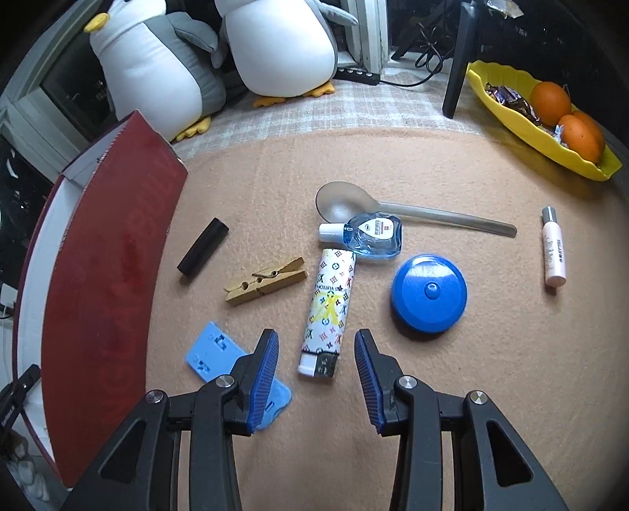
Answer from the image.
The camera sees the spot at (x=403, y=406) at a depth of 70mm.
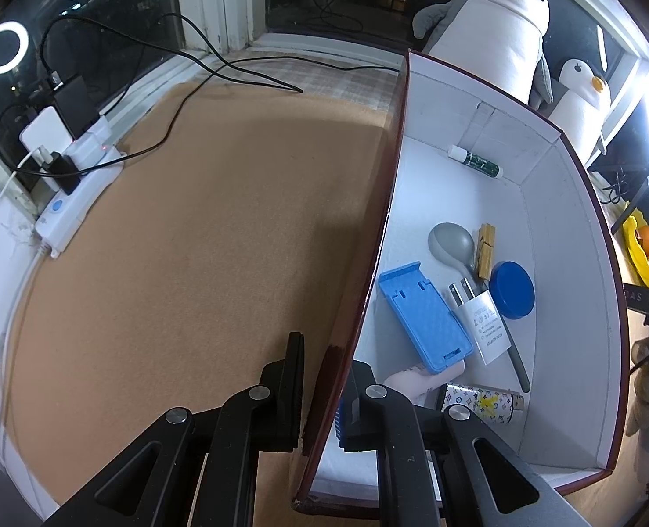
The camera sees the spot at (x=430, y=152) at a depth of 266mm.
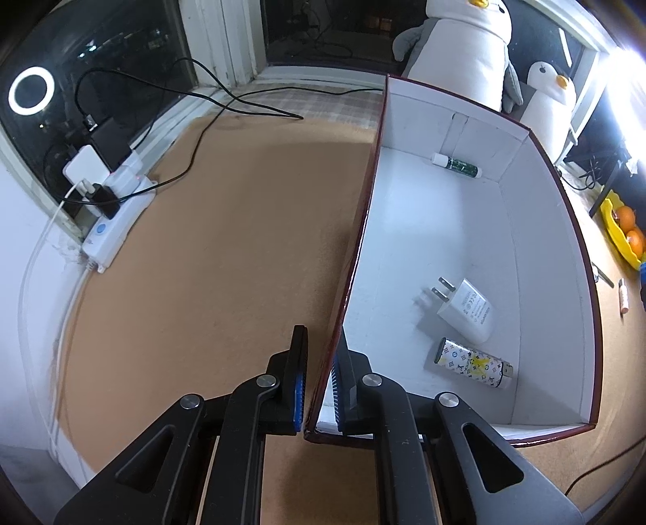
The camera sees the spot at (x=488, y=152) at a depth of 240mm.
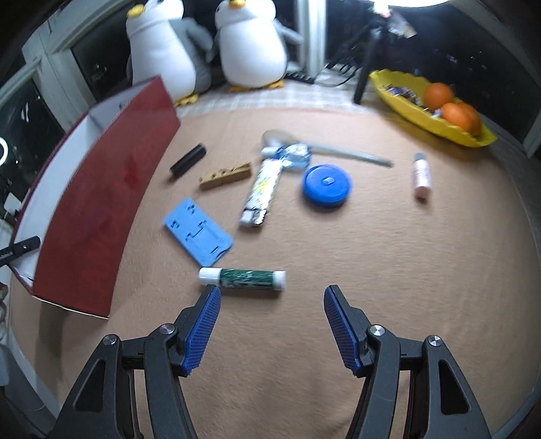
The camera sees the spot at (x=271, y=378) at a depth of 140mm.
